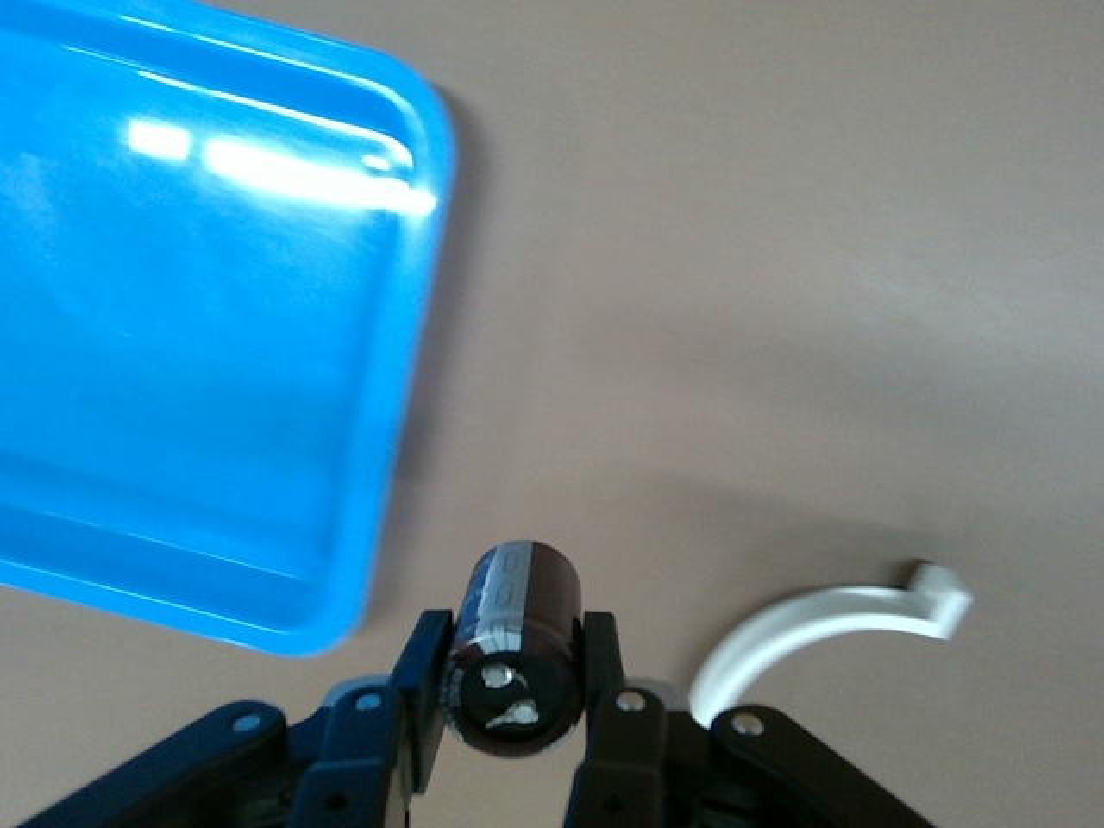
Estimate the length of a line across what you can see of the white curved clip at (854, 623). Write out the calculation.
Real size ≈ 13.0 cm
Endpoints: (695, 682), (962, 584)
Size in pixels = sqrt((962 - 695)^2 + (682 - 584)^2) = 284 px
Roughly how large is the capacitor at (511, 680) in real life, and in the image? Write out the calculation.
Real size ≈ 4.9 cm
Endpoints: (511, 542), (511, 756)
Size in pixels = 756 - 542 = 214 px
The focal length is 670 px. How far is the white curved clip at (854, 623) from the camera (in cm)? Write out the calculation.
Distance = focal length * real size / size in pixels = 670 * 13.0 / 284 = 30.7 cm
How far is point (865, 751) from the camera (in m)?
0.342
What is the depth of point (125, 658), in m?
0.349
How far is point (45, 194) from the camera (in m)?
0.292
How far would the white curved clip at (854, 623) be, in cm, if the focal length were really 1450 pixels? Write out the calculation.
Distance = focal length * real size / size in pixels = 1450 * 13.0 / 284 = 66.4 cm
